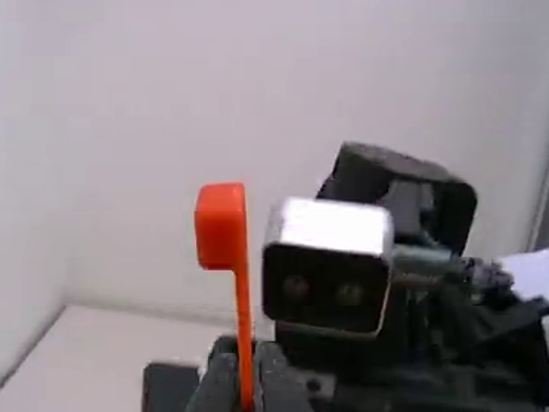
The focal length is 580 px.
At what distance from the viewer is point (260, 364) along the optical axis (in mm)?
86

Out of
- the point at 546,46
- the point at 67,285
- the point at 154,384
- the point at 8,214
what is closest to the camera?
the point at 154,384

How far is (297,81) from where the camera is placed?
0.913 m

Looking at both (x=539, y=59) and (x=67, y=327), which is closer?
(x=539, y=59)

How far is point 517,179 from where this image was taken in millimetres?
949

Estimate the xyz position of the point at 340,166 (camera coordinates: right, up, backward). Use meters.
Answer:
(0.032, 0.020, -0.289)

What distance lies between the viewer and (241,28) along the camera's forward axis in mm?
889

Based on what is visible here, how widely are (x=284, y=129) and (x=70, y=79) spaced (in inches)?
14.29

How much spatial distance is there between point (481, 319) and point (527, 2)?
2.390ft

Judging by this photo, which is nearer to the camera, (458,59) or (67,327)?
(458,59)

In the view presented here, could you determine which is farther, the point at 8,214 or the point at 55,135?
the point at 55,135

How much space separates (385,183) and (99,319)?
85.6cm

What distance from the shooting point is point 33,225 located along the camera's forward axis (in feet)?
2.888

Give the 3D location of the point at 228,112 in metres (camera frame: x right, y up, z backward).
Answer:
(-0.077, 0.152, -0.933)

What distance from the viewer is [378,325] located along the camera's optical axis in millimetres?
197

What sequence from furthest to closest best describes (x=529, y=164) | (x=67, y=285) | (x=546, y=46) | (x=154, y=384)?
(x=67, y=285) → (x=529, y=164) → (x=546, y=46) → (x=154, y=384)

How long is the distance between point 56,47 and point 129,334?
0.490 metres

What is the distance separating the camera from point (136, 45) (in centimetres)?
90.3

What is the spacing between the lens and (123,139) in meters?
0.955

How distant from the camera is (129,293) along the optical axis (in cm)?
104.7

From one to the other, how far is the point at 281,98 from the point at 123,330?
479mm

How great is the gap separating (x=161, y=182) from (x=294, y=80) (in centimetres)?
28.3

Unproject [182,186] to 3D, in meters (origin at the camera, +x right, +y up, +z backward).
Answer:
(-0.158, 0.033, -0.978)
